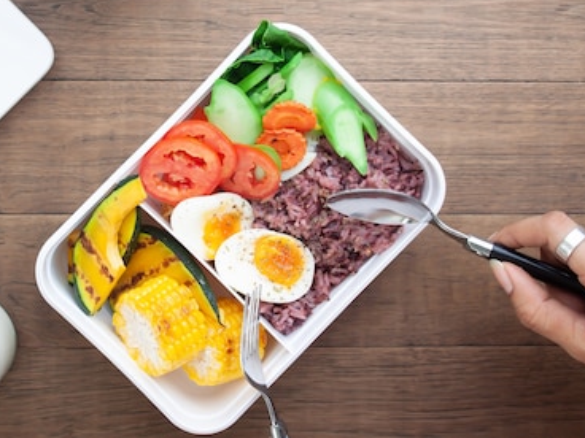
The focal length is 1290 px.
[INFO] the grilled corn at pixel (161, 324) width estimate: 2.1in
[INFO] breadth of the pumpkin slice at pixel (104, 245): 1.2in
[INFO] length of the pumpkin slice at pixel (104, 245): 3.5in
